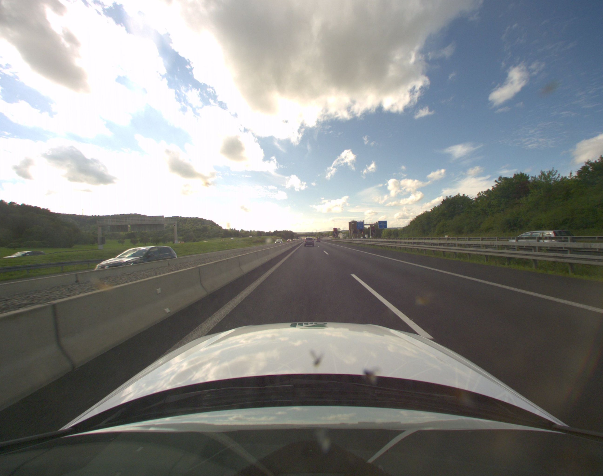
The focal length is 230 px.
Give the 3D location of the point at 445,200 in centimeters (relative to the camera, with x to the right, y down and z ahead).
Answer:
(4080, -1051, 6574)

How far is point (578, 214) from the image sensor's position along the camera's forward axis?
90.8ft

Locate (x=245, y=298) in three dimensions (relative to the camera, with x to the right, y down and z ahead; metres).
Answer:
(-1.54, 1.57, 5.76)

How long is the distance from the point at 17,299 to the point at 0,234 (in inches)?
4550

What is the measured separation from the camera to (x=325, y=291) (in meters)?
6.43

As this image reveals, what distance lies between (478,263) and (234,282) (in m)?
12.1

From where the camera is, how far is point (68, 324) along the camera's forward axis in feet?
9.26

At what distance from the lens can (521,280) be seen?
24.1 ft

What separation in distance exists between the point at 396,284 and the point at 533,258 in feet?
23.4

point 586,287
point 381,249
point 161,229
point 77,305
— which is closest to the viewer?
point 77,305

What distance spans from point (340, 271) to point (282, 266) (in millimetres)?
3535

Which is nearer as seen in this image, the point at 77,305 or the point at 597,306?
the point at 77,305

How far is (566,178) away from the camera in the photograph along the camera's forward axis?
35079 mm

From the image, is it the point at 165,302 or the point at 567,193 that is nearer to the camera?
the point at 165,302

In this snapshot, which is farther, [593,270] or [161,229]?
[161,229]

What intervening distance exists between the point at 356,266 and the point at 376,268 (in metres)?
1.15

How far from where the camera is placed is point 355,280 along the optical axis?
7.89 meters

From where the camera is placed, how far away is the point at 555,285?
21.6ft

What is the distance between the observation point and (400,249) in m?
24.5

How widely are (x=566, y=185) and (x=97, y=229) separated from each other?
98.6 meters

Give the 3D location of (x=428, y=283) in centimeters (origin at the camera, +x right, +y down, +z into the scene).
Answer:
(395, 148, 728)

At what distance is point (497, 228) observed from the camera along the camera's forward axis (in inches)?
1668

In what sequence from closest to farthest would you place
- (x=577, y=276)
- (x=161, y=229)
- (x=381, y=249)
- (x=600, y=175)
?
(x=577, y=276) < (x=381, y=249) < (x=600, y=175) < (x=161, y=229)
